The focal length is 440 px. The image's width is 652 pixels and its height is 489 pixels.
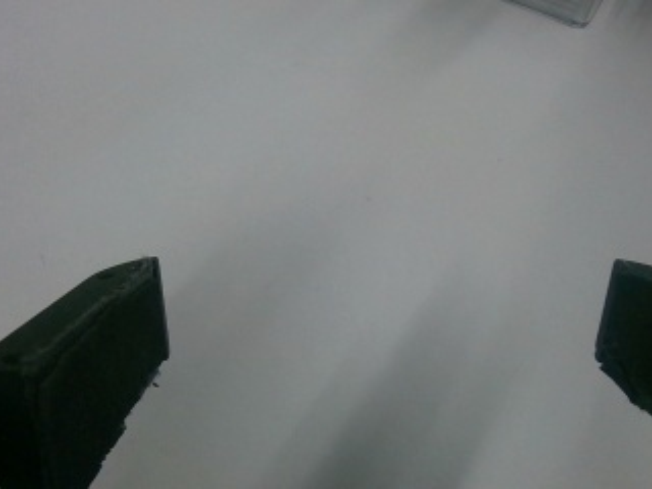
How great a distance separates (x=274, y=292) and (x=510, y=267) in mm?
101

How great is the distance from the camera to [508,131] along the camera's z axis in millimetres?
233

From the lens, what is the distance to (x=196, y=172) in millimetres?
210

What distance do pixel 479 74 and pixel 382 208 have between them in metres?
0.121

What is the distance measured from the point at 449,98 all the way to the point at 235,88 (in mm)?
119

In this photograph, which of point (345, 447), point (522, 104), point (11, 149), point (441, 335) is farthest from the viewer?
point (522, 104)

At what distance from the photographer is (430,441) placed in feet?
0.491

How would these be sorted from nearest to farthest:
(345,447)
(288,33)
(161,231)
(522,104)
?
(345,447), (161,231), (522,104), (288,33)

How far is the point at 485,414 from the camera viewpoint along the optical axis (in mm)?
155

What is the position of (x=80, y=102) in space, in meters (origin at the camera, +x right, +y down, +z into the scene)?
(-0.127, -0.073, 0.232)

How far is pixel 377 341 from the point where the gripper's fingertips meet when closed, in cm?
6.3

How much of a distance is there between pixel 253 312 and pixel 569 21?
11.44 inches

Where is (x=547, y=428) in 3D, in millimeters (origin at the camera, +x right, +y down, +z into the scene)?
(78, 65, 153)

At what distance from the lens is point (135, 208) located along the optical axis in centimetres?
19.8

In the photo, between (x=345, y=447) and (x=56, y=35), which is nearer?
(x=345, y=447)

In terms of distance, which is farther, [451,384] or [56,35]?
[56,35]

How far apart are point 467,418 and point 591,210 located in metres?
0.122

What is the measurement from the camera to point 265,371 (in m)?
0.161

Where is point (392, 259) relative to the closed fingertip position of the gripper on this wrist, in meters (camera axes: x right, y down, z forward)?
(0.014, -0.001, 0.075)

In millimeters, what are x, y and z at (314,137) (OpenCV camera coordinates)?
(-5, -54, 225)

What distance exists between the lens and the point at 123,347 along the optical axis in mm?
77

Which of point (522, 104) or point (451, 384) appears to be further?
point (522, 104)

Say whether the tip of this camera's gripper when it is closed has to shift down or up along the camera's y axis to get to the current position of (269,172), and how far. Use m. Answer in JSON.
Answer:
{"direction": "up", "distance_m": 0.042}

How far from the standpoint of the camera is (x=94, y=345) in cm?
7.0

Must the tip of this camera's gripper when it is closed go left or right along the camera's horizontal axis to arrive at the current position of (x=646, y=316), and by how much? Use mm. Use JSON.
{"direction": "right", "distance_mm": 43}

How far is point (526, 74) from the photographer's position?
26.0 centimetres

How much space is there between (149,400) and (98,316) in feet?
0.317
